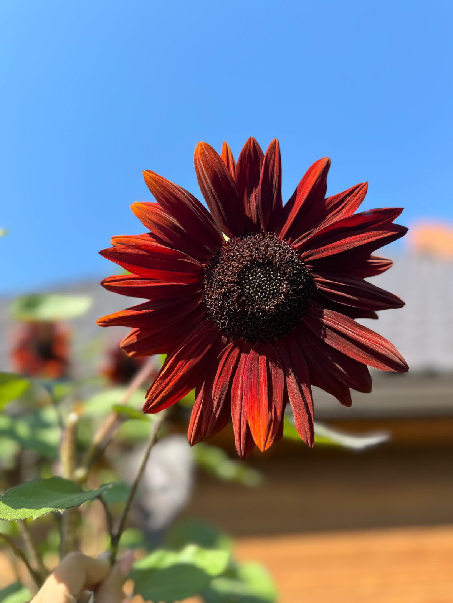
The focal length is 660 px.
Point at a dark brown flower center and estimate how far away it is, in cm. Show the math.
Position in the image: (257, 287)
Edges: (209, 317), (301, 261)
Span in pixels = √((301 - 209)² + (317 - 261)²) = 108 px
Physical span ≈ 5.4 cm
Depth = focal length · physical span / span in pixels = 660 · 5.4 / 108 = 33.0 cm
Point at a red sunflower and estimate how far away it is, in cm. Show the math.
Position in the image: (255, 292)
Edges: (224, 143), (279, 437)
Span in pixels = √((279 - 224)² + (437 - 143)²) = 299 px
Physical span ≈ 14.2 cm
Depth = focal length · physical span / span in pixels = 660 · 14.2 / 299 = 31.3 cm
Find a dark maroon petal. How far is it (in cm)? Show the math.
Position in the image: (239, 408)
Edges: (239, 343), (242, 457)
Span in pixels = √((242 - 239)² + (457 - 343)²) = 114 px
Physical span ≈ 5.3 cm
Depth = focal length · physical span / span in pixels = 660 · 5.3 / 114 = 30.7 cm
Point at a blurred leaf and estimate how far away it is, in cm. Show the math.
Position in the image: (336, 436)
Edges: (284, 429), (384, 441)
Span in pixels = √((384 - 284)² + (441 - 429)²) = 101 px
Physical span ≈ 5.5 cm
Depth = focal length · physical span / span in pixels = 660 · 5.5 / 101 = 35.9 cm
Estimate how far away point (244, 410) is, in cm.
30.3
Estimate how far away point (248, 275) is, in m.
0.327
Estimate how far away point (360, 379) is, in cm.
30.0
